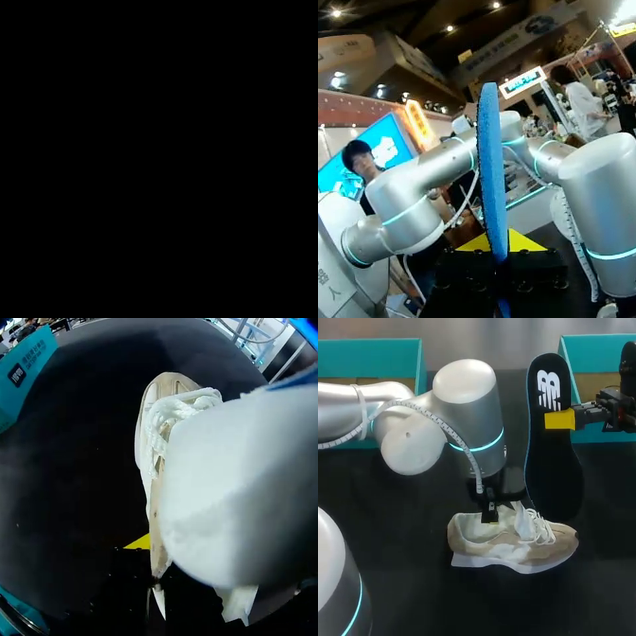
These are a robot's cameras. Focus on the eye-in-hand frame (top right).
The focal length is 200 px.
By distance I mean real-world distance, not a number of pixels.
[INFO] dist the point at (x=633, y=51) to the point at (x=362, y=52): 7.4 m
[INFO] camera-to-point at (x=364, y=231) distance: 0.4 m
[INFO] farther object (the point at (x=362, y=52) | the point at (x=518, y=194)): the point at (x=362, y=52)
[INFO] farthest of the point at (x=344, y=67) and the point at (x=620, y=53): the point at (x=620, y=53)
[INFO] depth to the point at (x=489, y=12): 4.8 m
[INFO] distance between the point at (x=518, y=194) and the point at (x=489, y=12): 5.6 m
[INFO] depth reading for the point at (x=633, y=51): 4.0 m
